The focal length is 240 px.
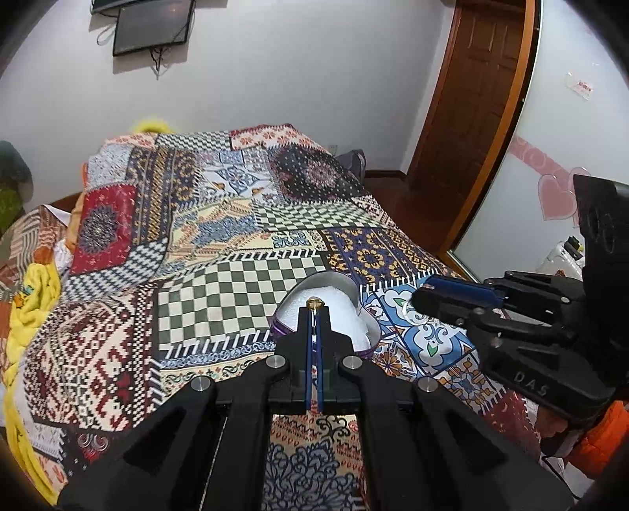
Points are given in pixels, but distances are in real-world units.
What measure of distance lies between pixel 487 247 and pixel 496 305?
1.175m

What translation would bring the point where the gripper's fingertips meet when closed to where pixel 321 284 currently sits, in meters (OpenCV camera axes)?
(0.007, -0.001, 0.125)

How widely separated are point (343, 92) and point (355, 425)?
5.685 ft

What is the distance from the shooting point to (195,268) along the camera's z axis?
0.860 feet

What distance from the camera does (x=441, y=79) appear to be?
142.7cm

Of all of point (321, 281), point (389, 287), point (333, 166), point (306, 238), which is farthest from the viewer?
point (333, 166)

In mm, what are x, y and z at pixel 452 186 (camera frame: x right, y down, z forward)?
(1098, -533, 1656)

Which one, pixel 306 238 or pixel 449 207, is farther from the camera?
pixel 449 207

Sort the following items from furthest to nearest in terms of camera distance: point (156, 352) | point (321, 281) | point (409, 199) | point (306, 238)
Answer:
point (409, 199) → point (306, 238) → point (321, 281) → point (156, 352)

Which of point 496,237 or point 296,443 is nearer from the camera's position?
point 296,443

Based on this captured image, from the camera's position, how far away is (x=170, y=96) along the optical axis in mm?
898

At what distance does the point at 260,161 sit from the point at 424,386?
682mm

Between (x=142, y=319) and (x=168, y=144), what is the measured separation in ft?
1.870

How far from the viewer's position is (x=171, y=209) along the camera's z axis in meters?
0.435

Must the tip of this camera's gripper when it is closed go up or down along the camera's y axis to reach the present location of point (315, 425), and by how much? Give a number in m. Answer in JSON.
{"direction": "down", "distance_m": 0.102}

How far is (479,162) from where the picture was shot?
137.4 cm

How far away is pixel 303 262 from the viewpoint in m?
0.302

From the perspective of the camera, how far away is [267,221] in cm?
42.4

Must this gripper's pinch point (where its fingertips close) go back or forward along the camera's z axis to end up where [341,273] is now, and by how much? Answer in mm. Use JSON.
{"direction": "forward", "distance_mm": 130}

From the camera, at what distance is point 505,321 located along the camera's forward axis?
0.303 feet

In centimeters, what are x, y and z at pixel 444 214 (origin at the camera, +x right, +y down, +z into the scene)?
(105.1, -31.8, 174.3)

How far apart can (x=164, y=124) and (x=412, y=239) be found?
1673mm

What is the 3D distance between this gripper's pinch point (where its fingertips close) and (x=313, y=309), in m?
0.012

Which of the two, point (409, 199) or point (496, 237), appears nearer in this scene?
point (496, 237)

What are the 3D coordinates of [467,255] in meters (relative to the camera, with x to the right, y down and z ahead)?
(0.834, 0.012, 1.139)

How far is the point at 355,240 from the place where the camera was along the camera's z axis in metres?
0.366

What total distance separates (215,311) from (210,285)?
0.032m
